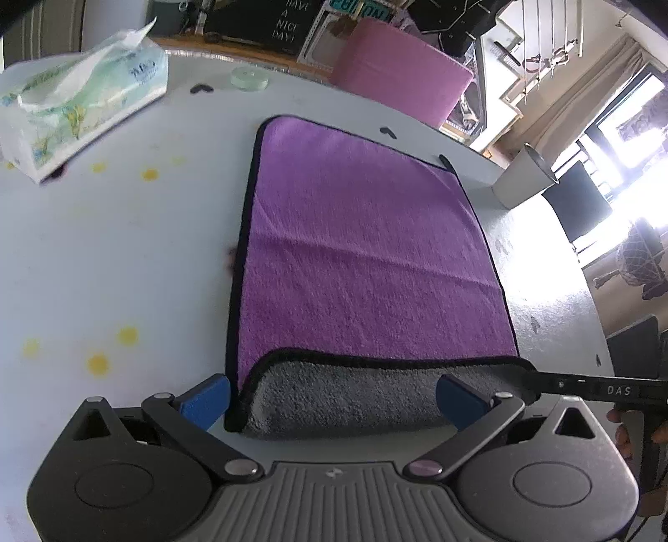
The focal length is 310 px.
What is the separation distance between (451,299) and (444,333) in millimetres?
40

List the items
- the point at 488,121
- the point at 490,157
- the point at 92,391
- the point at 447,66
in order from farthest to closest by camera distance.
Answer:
the point at 490,157
the point at 488,121
the point at 447,66
the point at 92,391

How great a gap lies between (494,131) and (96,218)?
8.383 feet

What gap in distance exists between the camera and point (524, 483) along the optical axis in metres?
0.049

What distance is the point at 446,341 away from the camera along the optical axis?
10.08 inches

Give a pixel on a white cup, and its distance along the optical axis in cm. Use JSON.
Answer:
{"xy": [521, 179], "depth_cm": 40.3}

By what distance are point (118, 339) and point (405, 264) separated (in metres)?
0.235

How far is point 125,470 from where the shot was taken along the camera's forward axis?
0.052 meters

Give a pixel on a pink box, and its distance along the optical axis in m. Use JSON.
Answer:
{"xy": [400, 79], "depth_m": 1.345}

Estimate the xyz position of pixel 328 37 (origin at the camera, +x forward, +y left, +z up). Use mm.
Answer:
(1269, 21, 1493)

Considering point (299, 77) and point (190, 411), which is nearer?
point (190, 411)

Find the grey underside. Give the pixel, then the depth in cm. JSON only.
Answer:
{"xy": [342, 400], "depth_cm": 18.0}

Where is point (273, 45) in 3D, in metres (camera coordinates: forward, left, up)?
(1.343, 0.348, 1.526)

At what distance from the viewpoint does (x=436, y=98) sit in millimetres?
1458

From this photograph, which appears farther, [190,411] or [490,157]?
[490,157]

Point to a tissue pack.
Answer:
[79, 109]

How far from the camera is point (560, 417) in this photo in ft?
0.227

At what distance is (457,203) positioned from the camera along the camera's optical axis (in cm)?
36.7

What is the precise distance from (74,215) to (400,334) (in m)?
0.270

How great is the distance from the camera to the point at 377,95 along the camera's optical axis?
142.9cm

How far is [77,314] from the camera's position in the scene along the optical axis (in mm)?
146

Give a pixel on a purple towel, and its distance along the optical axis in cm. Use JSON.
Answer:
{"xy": [358, 259], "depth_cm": 25.2}

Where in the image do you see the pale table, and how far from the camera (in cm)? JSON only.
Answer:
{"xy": [125, 259], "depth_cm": 17.4}
